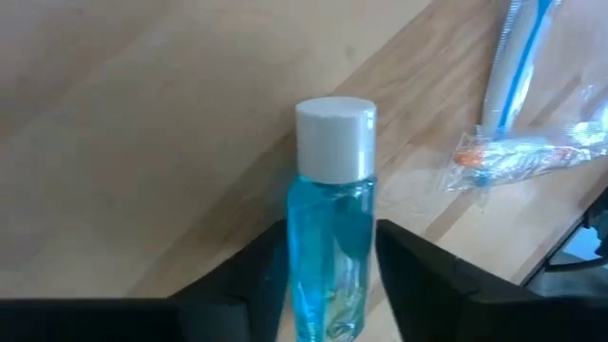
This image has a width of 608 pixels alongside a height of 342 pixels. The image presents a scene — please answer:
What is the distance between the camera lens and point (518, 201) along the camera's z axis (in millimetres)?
149

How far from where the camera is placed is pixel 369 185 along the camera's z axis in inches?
3.21

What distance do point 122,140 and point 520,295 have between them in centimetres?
8.7

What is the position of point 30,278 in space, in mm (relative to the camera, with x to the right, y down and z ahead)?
(-64, 24, 71)

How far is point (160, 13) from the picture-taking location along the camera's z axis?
6.1 cm

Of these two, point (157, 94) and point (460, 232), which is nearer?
point (157, 94)

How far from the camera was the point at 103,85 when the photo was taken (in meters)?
0.06

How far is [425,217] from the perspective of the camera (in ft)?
0.40

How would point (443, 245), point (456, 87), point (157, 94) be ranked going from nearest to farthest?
point (157, 94)
point (456, 87)
point (443, 245)

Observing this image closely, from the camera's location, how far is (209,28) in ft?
0.21

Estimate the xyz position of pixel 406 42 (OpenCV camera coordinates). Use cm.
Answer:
(2.8, -3.7, 8.7)

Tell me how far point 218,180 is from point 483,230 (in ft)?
0.42

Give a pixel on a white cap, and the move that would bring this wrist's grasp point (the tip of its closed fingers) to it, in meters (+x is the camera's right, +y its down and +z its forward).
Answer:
[336, 142], offset (-0.003, -0.026, -0.037)

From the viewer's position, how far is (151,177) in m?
0.07

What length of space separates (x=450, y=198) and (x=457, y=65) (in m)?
0.05

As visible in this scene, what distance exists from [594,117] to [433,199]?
0.10m

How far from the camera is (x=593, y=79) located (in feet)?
0.43

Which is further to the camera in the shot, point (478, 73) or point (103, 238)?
point (478, 73)
